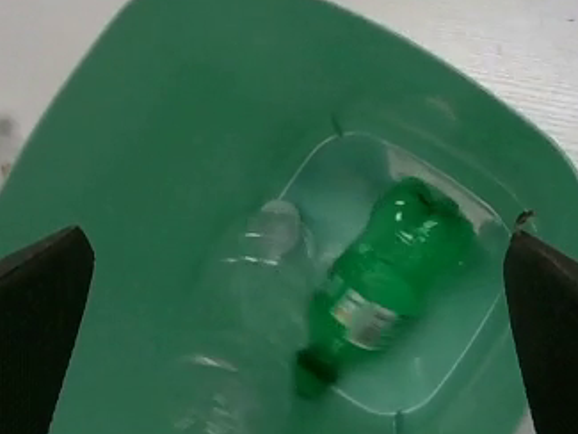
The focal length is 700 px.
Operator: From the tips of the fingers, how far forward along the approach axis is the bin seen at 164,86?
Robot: Around 14.2 cm
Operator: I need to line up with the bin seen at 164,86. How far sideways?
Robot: 6.6 cm to the left
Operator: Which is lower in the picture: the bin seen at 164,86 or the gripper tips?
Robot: The gripper tips
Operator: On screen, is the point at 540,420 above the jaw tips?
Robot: No
